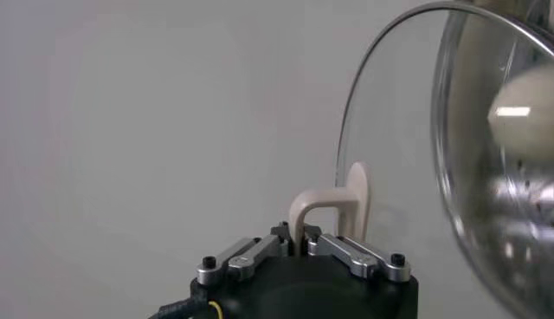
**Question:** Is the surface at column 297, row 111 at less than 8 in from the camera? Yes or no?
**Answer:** no

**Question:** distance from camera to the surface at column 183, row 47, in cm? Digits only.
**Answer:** 52.4

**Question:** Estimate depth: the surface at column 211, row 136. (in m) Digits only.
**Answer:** 0.541

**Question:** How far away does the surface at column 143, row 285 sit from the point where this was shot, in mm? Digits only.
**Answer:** 611

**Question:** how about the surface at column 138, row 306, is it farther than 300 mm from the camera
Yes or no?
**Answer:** yes

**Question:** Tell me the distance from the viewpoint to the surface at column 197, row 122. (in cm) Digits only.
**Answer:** 54.1

